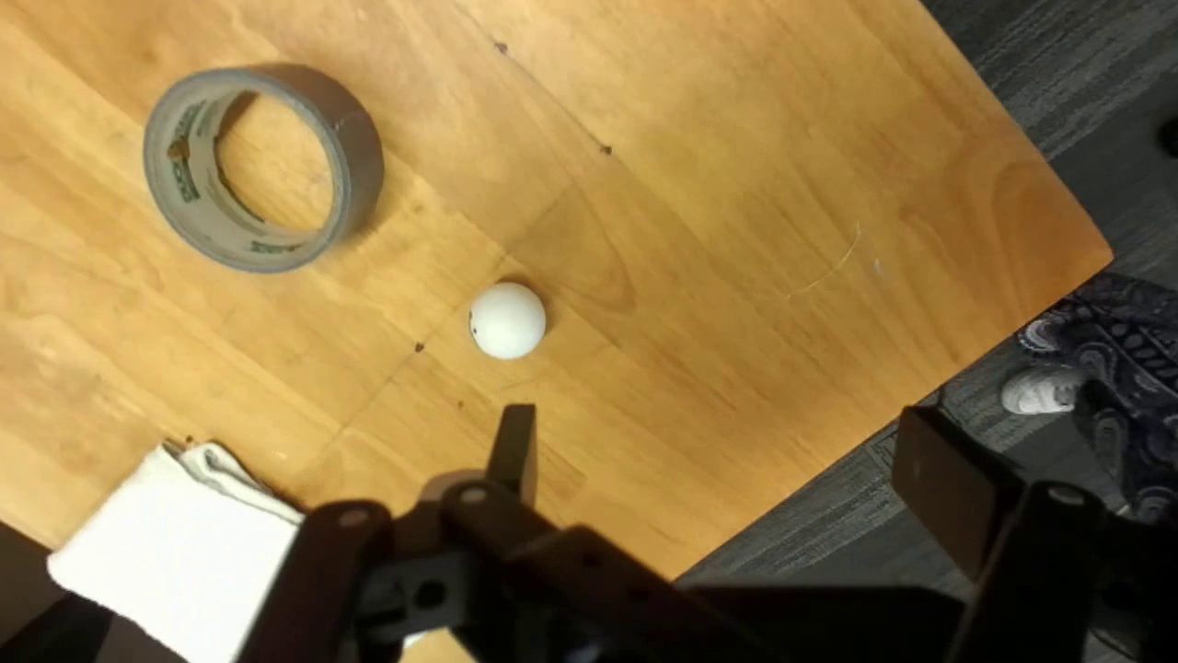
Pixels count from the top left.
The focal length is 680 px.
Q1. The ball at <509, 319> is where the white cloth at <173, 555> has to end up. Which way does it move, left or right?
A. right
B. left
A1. A

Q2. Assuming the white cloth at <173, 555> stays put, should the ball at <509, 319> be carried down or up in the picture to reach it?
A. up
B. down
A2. B

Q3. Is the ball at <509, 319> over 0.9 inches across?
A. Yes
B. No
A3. A

